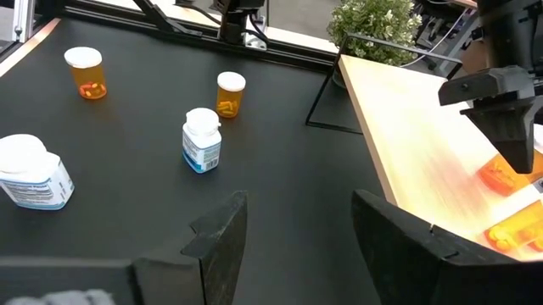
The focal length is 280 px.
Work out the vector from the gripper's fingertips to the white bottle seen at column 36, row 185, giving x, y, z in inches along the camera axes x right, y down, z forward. (-9.7, 0.5, 6.4)
